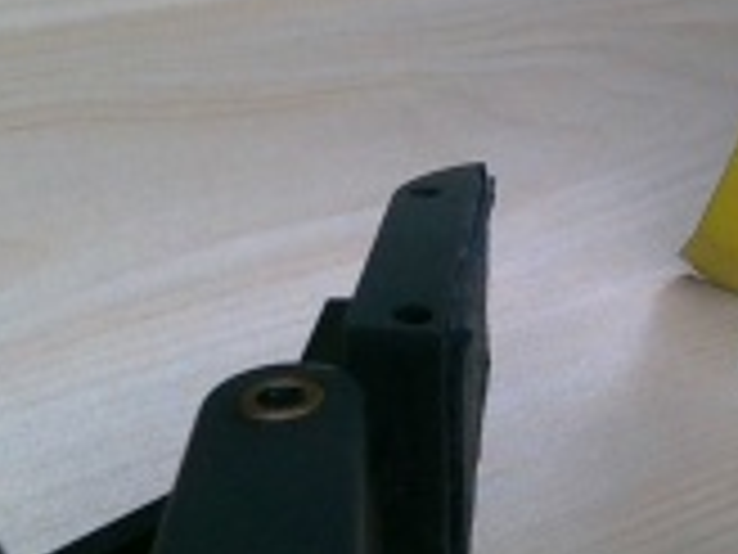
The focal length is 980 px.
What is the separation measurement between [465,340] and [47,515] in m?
0.093

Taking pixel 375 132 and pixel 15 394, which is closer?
pixel 15 394

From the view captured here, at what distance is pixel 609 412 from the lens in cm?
16.1

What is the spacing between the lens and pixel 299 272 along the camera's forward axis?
0.176 metres

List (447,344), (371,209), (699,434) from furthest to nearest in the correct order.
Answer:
(371,209), (699,434), (447,344)

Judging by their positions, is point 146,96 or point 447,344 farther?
point 146,96

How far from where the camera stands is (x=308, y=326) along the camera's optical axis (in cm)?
17.0

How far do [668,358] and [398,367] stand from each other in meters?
0.100

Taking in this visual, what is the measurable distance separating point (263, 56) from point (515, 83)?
5.1 centimetres

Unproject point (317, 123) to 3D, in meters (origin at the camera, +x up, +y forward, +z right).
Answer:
(0.030, 0.194, -0.009)

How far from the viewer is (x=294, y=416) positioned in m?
0.074

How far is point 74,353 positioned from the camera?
0.547 ft

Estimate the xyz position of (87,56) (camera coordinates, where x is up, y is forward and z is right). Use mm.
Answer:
(43, 203, -53)

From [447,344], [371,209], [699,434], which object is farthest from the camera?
[371,209]

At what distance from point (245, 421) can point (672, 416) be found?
0.348 feet

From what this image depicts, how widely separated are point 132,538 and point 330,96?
0.135 meters

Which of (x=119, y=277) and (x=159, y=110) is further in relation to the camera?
(x=159, y=110)

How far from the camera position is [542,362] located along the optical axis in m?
0.166

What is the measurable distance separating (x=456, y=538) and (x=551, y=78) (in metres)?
0.137

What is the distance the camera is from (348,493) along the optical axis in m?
0.065

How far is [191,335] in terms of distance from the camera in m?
0.169

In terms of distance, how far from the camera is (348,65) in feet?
0.667

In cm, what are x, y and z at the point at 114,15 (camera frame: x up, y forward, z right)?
(5.3, 20.9, -5.0)
